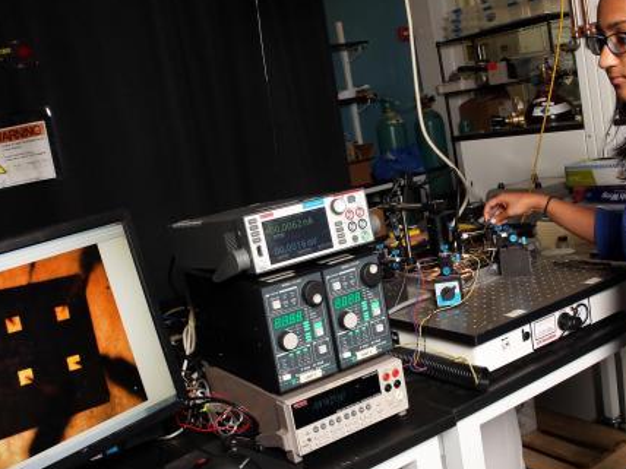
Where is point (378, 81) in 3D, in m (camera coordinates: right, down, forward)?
(0.45, -1.06, 4.90)

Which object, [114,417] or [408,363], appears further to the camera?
[408,363]

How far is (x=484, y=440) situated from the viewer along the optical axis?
6.11 feet

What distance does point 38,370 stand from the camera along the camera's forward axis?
3.58ft

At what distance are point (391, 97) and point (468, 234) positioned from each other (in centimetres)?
319

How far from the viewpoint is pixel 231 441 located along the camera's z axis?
1.20 m

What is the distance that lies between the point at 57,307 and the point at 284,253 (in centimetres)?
36

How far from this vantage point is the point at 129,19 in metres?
2.74

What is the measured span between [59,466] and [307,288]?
1.54 feet

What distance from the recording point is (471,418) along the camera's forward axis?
1203 millimetres

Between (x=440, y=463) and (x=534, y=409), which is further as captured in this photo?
(x=534, y=409)

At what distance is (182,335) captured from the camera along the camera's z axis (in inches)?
62.8

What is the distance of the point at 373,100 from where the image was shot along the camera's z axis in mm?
4628

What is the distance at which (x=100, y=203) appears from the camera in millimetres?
2692

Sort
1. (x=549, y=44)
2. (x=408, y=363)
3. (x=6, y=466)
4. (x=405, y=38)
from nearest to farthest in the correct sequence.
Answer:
(x=6, y=466), (x=408, y=363), (x=549, y=44), (x=405, y=38)

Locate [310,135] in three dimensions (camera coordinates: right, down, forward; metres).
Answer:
(-0.01, -0.45, 3.23)

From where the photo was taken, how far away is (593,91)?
2141 millimetres

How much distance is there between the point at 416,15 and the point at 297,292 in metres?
3.79

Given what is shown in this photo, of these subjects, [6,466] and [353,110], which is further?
[353,110]

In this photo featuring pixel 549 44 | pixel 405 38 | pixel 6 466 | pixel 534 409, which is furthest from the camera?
pixel 405 38

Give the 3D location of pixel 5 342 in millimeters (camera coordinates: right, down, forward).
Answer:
(-459, 162, 1067)

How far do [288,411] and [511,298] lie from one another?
57 centimetres

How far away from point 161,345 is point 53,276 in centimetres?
22
